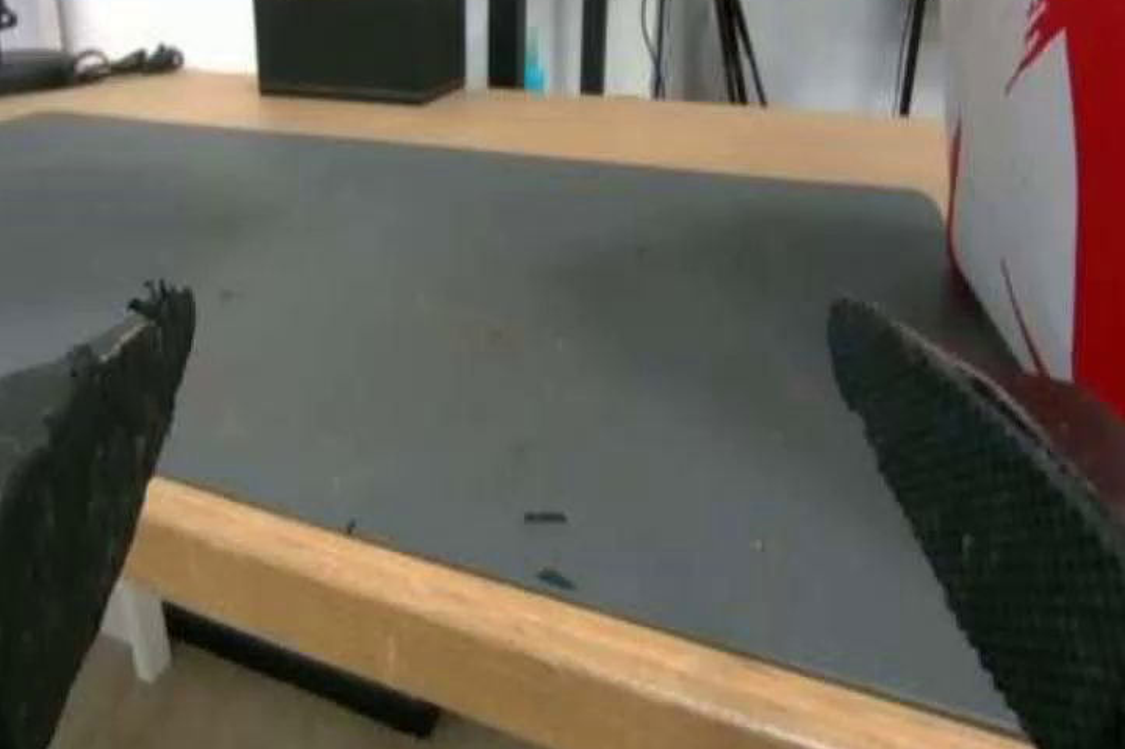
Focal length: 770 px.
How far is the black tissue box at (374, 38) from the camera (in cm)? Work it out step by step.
Real size ≈ 22.4 cm
Opposite edges: (258, 41), (464, 36)
Apparent size = √((464 - 258)² + (41 - 36)²) = 206 px
Depth = focal length · real size / apparent size = 770 · 22.4 / 206 = 83.7 cm
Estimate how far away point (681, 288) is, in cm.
39.7
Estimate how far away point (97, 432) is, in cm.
10.0
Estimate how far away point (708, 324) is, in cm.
36.3
